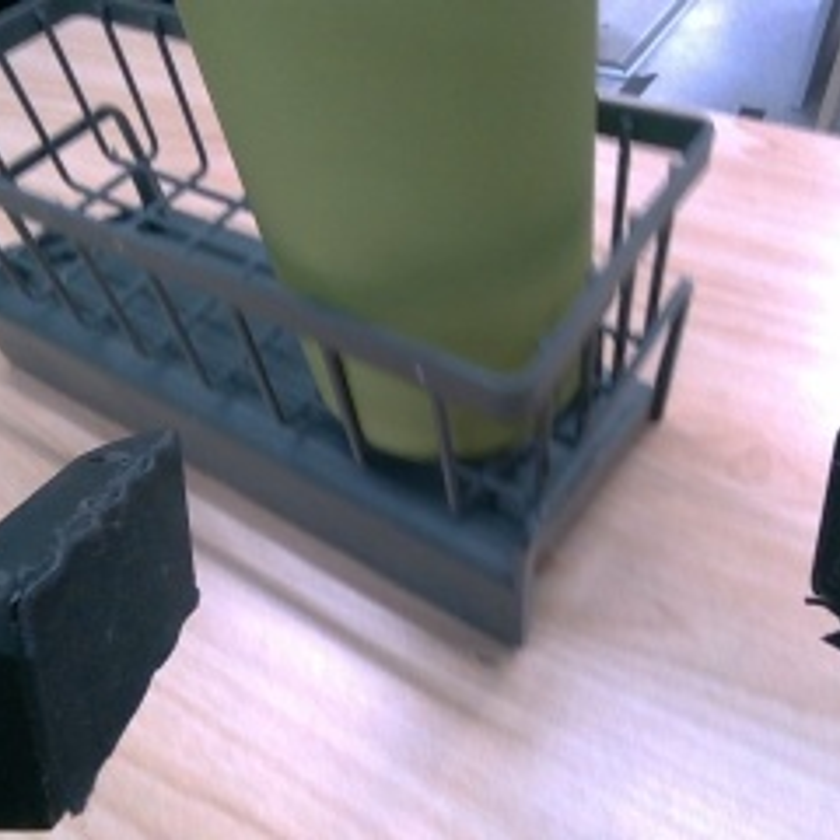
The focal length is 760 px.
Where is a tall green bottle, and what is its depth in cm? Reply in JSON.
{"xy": [407, 106], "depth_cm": 11.5}
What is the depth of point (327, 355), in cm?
16.0
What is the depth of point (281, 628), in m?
0.21
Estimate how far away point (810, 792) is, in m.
0.17
